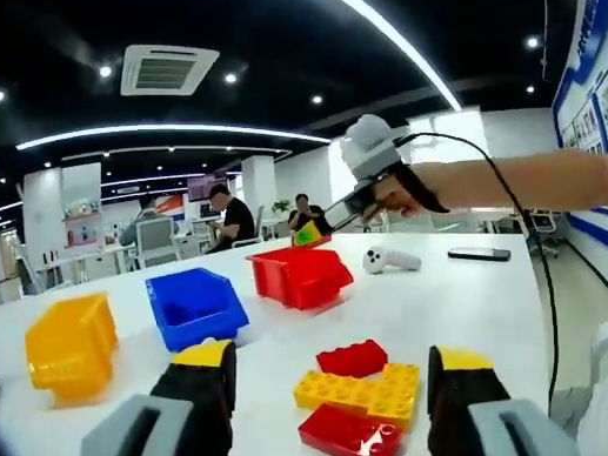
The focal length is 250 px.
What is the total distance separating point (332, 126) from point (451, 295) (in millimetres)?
5382

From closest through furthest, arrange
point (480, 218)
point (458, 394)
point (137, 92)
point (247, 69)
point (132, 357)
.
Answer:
point (458, 394) → point (132, 357) → point (480, 218) → point (137, 92) → point (247, 69)

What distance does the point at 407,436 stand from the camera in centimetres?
11.6

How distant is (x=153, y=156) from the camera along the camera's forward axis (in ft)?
15.781

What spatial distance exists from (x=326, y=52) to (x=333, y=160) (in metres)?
3.153

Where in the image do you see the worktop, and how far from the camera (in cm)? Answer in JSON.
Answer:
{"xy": [483, 317], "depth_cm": 24.3}

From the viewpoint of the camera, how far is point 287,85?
3.207 meters

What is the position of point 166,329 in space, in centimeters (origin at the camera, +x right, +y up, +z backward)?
(-16.0, -11.4, -23.7)

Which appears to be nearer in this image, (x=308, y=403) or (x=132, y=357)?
(x=308, y=403)

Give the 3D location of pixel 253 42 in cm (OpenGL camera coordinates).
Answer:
(-59.0, 199.2, -209.8)

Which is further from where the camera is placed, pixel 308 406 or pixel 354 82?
pixel 354 82

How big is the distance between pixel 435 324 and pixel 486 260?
0.331 metres

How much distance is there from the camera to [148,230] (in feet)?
7.147

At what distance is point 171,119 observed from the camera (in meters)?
3.375

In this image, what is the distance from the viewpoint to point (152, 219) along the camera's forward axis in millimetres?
2217

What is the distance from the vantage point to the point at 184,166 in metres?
5.777

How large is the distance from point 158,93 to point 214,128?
1.720 m

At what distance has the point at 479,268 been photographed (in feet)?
1.384
